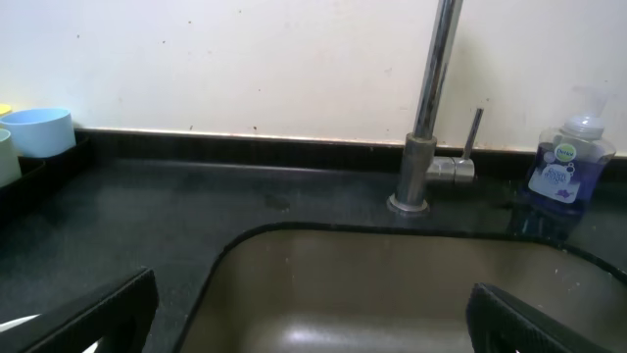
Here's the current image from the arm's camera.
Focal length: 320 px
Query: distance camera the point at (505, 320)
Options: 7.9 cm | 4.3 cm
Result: 7.9 cm
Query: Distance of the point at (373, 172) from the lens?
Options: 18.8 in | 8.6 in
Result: 18.8 in
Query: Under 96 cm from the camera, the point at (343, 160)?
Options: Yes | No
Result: Yes
